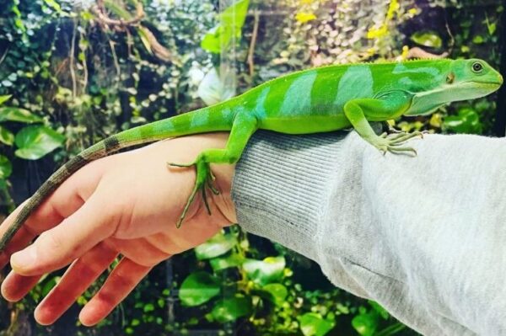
Please verify whether the lens is less than 870 mm from the spot at pixel (73, 231).
yes
Please verify whether the lens is less than 290 mm from the ribbed cuff seen at (286, 186).
no
Please verify whether the lens is less than 840 mm from the spot at pixel (411, 187).
yes
Please verify whether the lens is less than 290 mm from the spot at pixel (419, 227).
no
